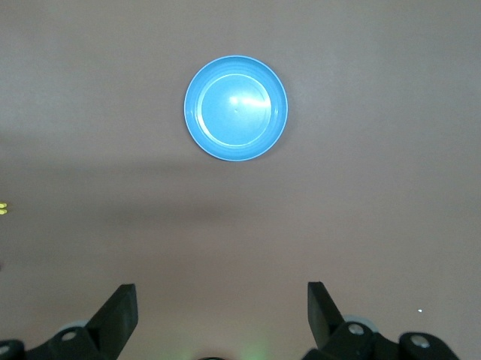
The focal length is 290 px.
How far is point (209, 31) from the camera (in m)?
0.547
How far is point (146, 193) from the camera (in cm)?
61.1
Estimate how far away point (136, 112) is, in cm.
57.8
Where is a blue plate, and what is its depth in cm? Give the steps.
Location: (236, 99)
Edges: (235, 55), (235, 160)
Size in the image = 160 − 55 = 105 px
True size ≈ 19.7 cm
Depth = focal length × true size / size in the image = 290 × 19.7 / 105 = 54.4 cm
